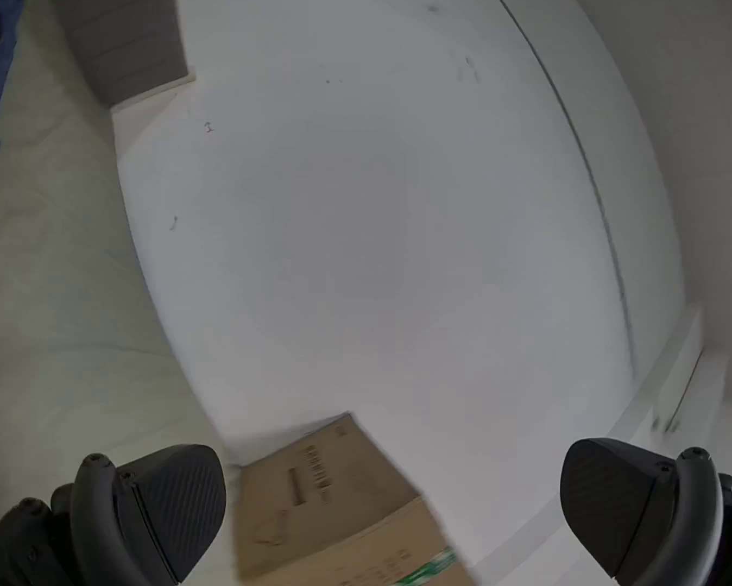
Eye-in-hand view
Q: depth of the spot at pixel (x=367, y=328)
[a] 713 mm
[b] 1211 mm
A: b
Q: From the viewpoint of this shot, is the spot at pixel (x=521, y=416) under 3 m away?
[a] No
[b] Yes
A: b
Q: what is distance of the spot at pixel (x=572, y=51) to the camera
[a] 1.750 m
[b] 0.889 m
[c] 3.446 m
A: a
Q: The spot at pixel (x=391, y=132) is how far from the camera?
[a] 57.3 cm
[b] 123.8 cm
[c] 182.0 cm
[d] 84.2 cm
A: b
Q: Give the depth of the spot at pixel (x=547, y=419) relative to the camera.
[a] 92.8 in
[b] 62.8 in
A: b
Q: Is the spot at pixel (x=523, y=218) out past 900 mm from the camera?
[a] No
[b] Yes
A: b
